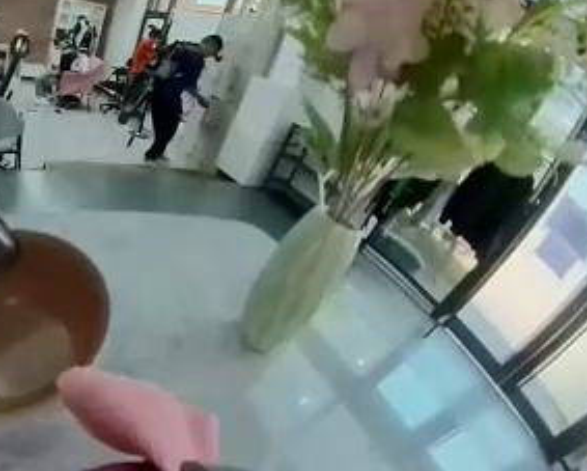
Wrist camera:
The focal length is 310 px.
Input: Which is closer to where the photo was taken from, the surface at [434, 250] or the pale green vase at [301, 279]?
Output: The closer one is the pale green vase at [301, 279].
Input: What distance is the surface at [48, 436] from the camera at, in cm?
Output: Roughly 11.0 centimetres from the viewpoint.
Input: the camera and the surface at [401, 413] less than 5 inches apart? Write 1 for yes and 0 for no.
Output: 0
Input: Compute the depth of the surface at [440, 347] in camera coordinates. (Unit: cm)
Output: It's roughly 244.3 centimetres from the lens.
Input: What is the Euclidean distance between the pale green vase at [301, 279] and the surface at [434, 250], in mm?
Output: I'd say 3036 millimetres.
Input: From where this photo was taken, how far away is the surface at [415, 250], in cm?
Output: The surface at [415, 250] sits about 309.6 centimetres away.
